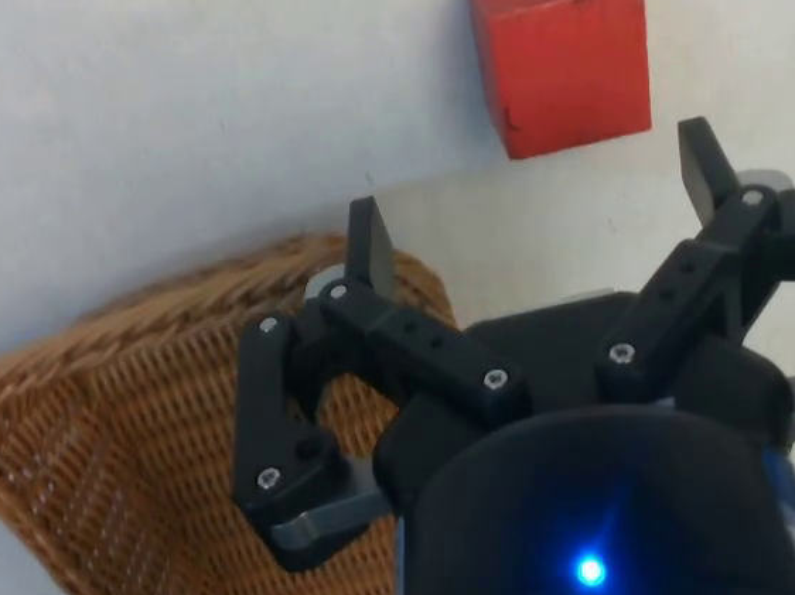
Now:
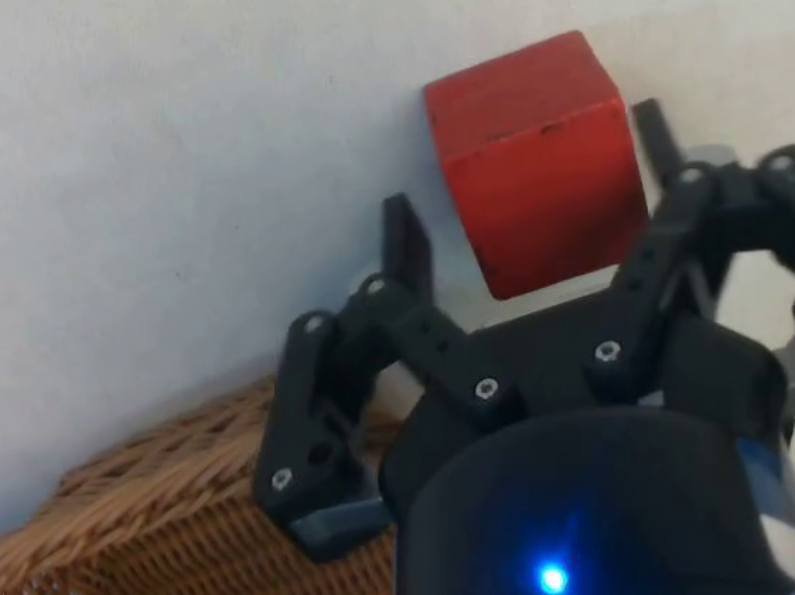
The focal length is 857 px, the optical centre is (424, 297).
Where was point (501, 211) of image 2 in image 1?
[530, 73]
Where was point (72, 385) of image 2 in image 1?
[105, 224]
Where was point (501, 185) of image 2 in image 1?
[534, 48]
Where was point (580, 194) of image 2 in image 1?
[598, 66]
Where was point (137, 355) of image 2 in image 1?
[170, 202]
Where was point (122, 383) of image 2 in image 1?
[150, 229]
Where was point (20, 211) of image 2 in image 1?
[92, 43]
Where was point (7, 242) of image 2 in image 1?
[74, 72]
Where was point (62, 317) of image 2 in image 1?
[109, 154]
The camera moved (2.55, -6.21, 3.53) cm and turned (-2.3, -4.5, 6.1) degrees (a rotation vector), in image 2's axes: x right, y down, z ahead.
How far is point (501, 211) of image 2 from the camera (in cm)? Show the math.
Match in image 1: (530, 73)
Lens distortion: small
With the camera's turn undone = (530, 73) rotated by (2.3, 4.5, -6.1) degrees = (574, 19)
Disparity in y = 19 - 211 = -192 px
Pixels from centre = 19 - 297 = -278 px
Depth = (focal length * move down - pixels from centre * move ahead) / disparity = (857 * (-6.21) - (-278) * 3.53) / (-192) = (-5321.97 - (-981.34)) / (-192) = -4340.63 / (-192) = 22.6 cm
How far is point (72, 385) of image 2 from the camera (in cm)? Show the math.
Match in image 1: (105, 224)
Lens distortion: small
With the camera's turn undone = (105, 224) rotated by (2.3, 4.5, -6.1) degrees = (171, 222)
Disparity in y = 222 - 385 = -163 px
Pixels from centre = 222 - 297 = -75 px
Depth = (focal length * move down - pixels from centre * move ahead) / disparity = (857 * (-6.21) - (-75) * 3.53) / (-163) = (-5321.97 - (-264.75)) / (-163) = -5057.22 / (-163) = 31.0 cm
